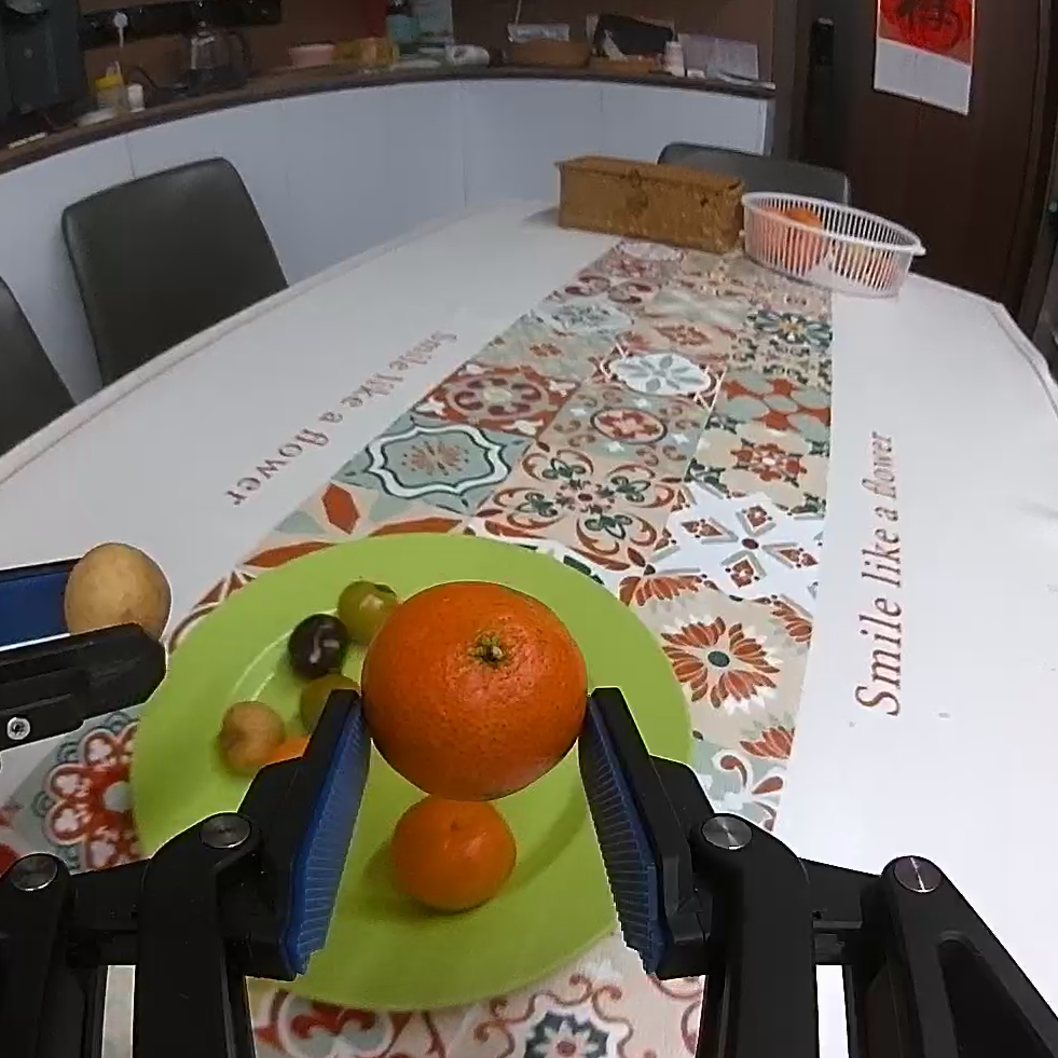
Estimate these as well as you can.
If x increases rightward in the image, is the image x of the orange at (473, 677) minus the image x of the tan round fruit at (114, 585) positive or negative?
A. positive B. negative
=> A. positive
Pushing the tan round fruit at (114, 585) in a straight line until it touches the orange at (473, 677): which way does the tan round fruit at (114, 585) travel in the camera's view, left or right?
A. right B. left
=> A. right
